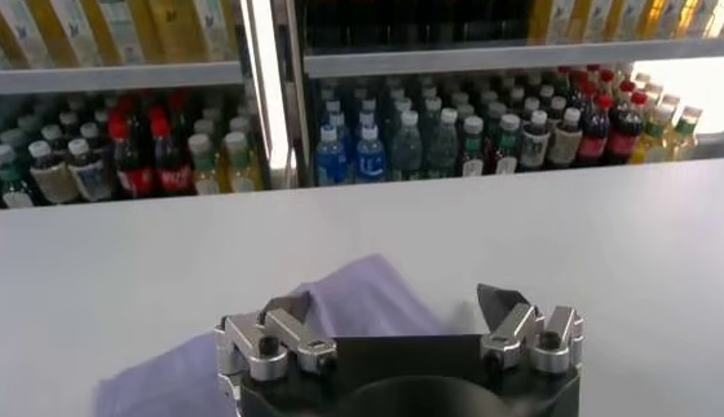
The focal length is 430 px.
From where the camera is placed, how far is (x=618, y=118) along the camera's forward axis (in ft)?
2.879

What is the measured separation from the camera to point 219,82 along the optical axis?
769 millimetres

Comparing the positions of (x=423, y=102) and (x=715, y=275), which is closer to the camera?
(x=715, y=275)

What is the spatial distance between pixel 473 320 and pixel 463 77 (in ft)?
3.115

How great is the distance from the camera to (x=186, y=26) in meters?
0.740

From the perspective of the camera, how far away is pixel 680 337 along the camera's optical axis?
199 millimetres

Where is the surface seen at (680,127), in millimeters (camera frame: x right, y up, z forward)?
(714, 181, 913)

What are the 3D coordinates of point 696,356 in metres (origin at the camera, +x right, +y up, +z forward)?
(0.156, -0.069, 0.191)

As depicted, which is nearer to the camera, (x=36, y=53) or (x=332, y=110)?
(x=36, y=53)

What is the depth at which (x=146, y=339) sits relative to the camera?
0.688 ft

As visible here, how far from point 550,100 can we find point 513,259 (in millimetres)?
829

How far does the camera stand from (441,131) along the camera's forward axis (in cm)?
86.1

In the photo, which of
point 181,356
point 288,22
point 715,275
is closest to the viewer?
point 181,356

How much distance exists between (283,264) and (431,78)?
2.845ft

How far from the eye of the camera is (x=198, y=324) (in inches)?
8.49

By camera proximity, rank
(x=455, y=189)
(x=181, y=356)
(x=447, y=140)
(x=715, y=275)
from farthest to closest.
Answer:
(x=447, y=140)
(x=455, y=189)
(x=715, y=275)
(x=181, y=356)

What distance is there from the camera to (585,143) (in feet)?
2.932

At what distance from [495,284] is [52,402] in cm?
21.1

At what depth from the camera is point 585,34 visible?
79.3 cm

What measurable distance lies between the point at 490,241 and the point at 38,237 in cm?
27.6

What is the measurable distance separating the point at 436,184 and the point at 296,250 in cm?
11.3

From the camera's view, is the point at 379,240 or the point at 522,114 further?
the point at 522,114

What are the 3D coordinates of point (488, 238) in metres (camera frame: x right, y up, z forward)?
(0.078, -0.019, 0.260)
